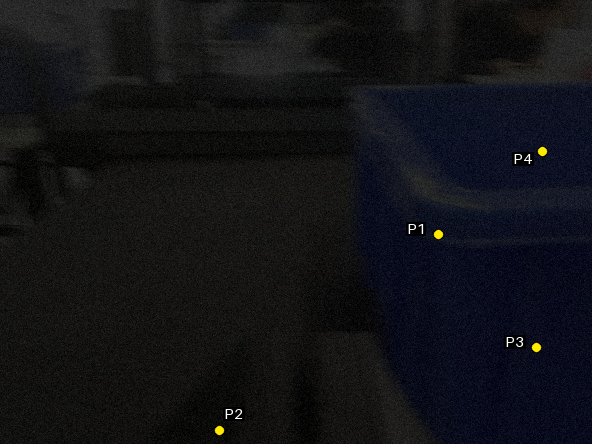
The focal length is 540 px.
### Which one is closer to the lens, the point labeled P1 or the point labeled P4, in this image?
The point labeled P1.

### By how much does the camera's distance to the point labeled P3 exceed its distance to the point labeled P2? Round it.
0.13 meters.

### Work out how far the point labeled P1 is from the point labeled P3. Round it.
0.06 meters.

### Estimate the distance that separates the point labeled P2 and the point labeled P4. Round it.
0.50 meters.

